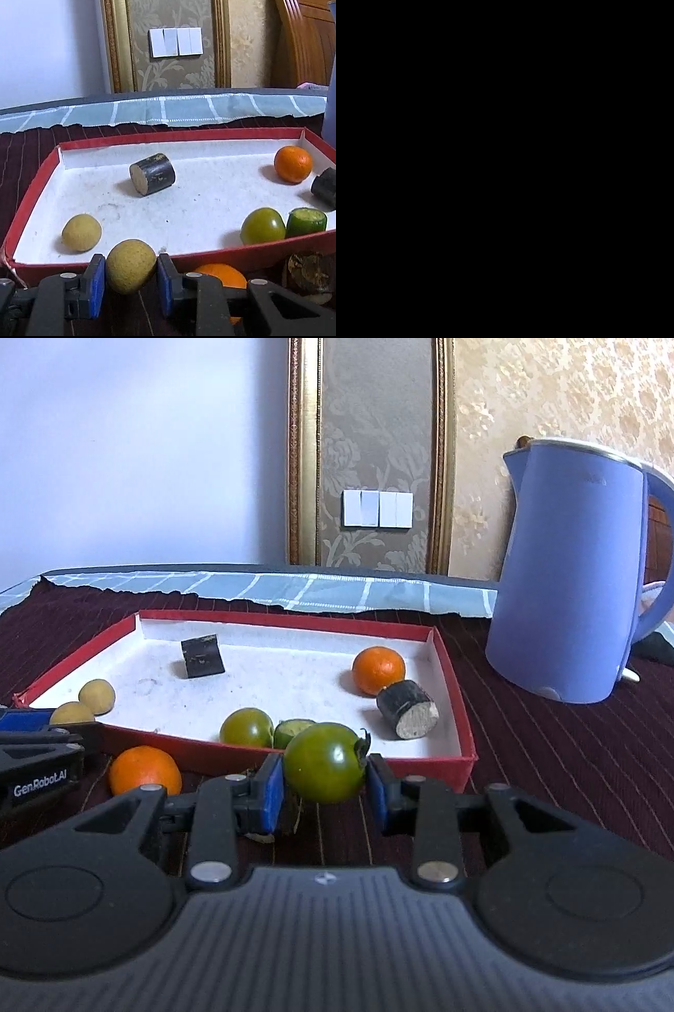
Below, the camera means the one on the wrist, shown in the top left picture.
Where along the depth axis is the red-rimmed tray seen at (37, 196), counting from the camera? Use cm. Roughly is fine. Approx. 27 centimetres
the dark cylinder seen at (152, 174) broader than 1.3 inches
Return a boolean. True
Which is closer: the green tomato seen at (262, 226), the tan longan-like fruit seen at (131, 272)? The tan longan-like fruit
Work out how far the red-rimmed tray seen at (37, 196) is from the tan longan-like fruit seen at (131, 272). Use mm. Approx. 159 millimetres
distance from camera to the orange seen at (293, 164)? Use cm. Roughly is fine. Approx. 27 centimetres
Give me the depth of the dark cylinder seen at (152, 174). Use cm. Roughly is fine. Approx. 28 centimetres
